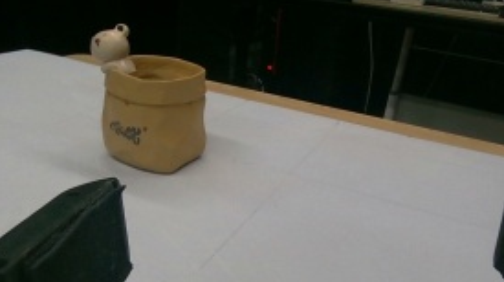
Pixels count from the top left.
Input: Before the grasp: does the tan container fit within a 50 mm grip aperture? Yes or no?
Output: no
